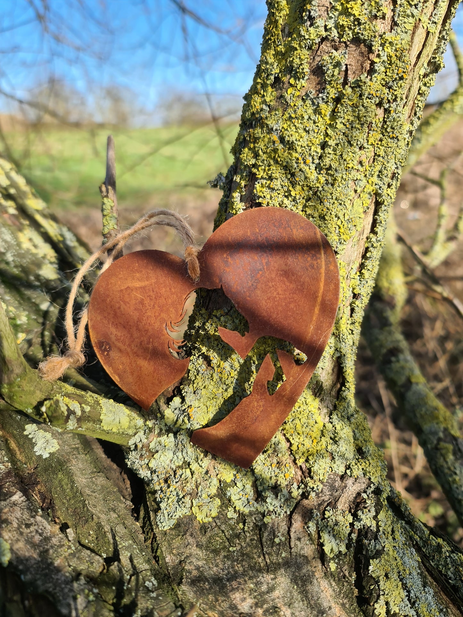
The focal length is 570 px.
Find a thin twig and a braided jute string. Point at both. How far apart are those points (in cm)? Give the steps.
Thin twig: at (110, 200), depth ~ 29.9 cm
Braided jute string: at (116, 243), depth ~ 28.3 cm
Gap across the image ~ 2.5 cm
Depth gap = 29.9 - 28.3 = 1.6 cm
Straight-line distance = sqrt(gap across the image**2 + depth gap**2) = sqrt(2.5**2 + 1.6**2) = 3.0 cm
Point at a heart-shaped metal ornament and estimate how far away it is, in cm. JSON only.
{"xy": [255, 286], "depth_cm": 26.0}
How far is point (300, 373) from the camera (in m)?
0.263
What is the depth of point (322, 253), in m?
0.260
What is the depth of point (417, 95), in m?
0.269
